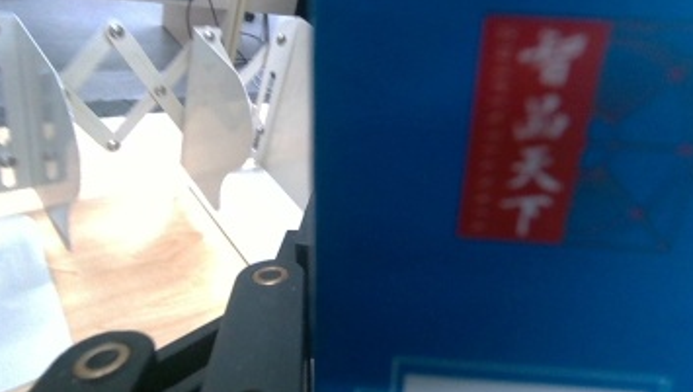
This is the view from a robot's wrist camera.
(1) closest to cam between the surface at x=32, y=162 and the surface at x=278, y=313?
Solution: surface at x=278, y=313
(2) What depth does the camera see the surface at x=293, y=151 at, in cm? Roughly is fine. Just the number.
Solution: 43
(3) Depth of the surface at x=164, y=205 from the viewer, in cm? Roughly is fine. Just the number.
Solution: 39
(4) Find the depth of the surface at x=432, y=387. (in cm) Roughly is fine. Just the number.
Solution: 6
(5) Is it the case that the surface at x=537, y=112 lies farther from the camera than the surface at x=209, y=211?
Solution: nope
(6) what's the real distance the surface at x=537, y=112 to the surface at x=32, y=162
(in cm) Roughly is fine. Just the number.
Solution: 36
